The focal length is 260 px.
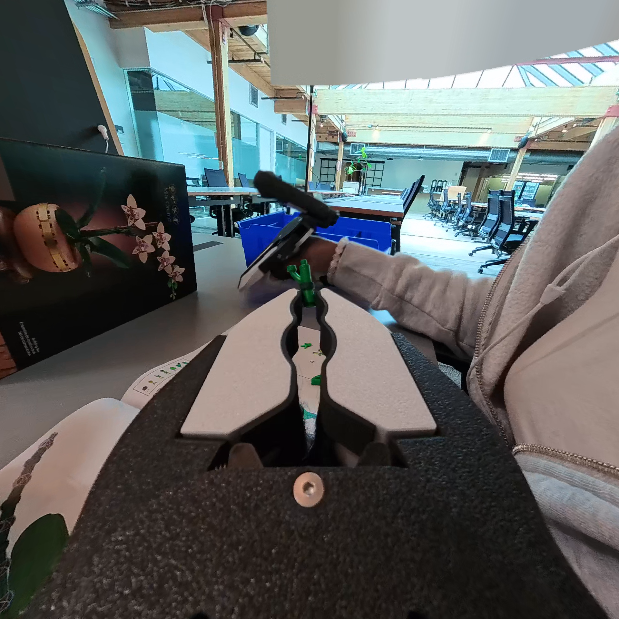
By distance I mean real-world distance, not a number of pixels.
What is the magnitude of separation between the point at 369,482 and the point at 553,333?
248 mm

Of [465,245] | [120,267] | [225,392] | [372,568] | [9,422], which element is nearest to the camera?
[372,568]

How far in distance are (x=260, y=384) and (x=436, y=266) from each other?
4010 millimetres

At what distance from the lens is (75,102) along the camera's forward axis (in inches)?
13.61

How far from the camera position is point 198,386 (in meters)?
0.076

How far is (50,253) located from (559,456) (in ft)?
1.402

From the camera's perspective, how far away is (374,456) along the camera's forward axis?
58 mm

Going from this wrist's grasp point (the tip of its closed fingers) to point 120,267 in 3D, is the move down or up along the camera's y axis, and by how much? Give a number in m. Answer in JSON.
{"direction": "up", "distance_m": 0.041}

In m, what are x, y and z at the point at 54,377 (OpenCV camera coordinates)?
(-0.230, 0.061, 0.235)

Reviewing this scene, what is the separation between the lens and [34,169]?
0.220 m

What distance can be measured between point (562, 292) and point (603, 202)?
80 mm

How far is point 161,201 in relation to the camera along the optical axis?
338mm

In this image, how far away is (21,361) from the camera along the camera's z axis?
238 mm

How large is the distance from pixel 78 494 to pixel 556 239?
0.394 m

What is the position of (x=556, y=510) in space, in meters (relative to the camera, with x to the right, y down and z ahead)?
(0.138, 0.112, 0.145)

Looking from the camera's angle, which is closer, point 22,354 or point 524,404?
point 524,404

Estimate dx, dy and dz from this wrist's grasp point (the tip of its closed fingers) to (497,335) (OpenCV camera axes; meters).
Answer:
(0.184, 0.035, 0.110)

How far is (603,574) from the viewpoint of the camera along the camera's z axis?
0.125 meters

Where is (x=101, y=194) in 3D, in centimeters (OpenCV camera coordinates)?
(-21.7, -12.0, 27.2)

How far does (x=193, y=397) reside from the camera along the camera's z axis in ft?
0.239

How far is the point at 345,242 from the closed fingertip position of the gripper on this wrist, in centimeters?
26.8

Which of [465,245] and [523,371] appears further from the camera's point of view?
[465,245]

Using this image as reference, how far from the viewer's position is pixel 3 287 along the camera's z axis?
0.712 feet

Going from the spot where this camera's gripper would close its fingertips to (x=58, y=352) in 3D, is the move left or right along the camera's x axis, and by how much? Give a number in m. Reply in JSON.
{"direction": "left", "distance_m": 0.256}

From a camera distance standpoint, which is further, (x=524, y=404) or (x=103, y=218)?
(x=103, y=218)

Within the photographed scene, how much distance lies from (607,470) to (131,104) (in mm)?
6534

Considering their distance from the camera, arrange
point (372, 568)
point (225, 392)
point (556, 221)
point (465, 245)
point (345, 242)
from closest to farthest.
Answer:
point (372, 568) → point (225, 392) → point (556, 221) → point (345, 242) → point (465, 245)
